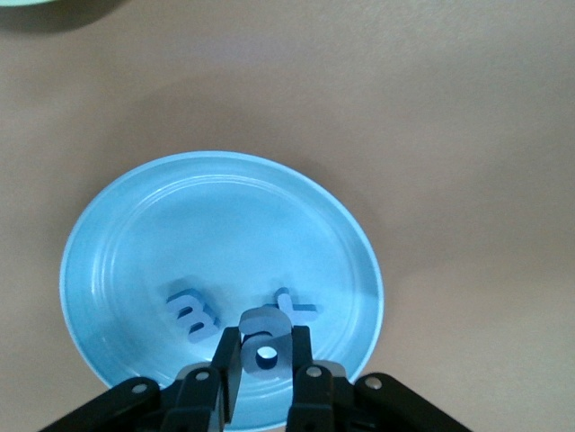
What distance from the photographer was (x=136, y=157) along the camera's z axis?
210 mm

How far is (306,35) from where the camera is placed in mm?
189

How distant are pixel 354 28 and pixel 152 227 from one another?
0.17 meters

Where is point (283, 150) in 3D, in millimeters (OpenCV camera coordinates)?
(-4, -40, 209)

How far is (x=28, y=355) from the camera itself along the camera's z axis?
25.7 centimetres

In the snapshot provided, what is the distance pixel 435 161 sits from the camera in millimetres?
211

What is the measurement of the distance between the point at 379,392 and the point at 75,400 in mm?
273

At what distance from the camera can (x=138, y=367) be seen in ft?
0.79

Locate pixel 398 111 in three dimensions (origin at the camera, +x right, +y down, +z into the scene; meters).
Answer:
(0.063, -0.062, 0.202)

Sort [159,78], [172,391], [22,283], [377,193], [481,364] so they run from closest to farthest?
[172,391], [159,78], [377,193], [22,283], [481,364]

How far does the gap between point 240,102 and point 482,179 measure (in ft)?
0.51

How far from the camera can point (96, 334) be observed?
0.741ft

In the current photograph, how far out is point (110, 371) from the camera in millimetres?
229

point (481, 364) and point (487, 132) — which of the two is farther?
point (481, 364)

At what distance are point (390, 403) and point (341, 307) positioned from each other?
13.2 cm

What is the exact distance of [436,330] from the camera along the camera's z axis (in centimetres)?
24.9

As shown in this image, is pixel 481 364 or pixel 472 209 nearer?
pixel 472 209
